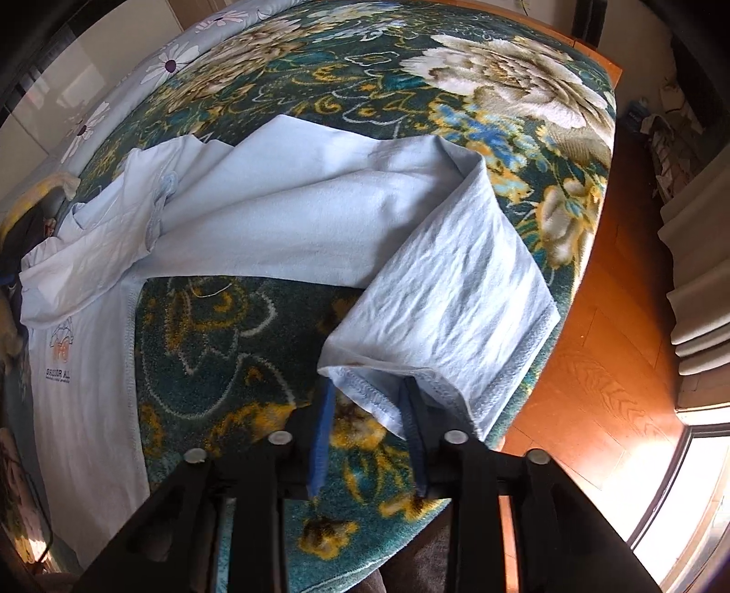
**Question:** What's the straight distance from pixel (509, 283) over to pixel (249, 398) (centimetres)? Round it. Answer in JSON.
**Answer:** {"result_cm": 14}

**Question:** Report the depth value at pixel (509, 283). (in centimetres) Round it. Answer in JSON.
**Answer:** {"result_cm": 12}

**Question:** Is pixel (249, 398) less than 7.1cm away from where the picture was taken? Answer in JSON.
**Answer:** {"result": false}

